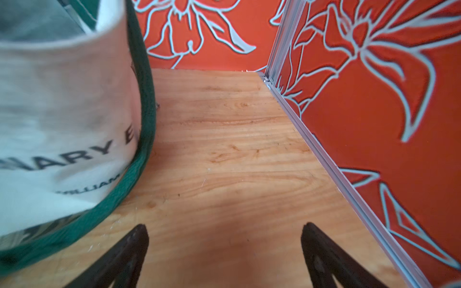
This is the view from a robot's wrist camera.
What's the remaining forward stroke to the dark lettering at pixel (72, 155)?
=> 2.2 centimetres
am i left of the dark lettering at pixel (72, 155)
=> no
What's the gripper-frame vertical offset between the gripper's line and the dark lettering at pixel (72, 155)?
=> up: 3.6 centimetres
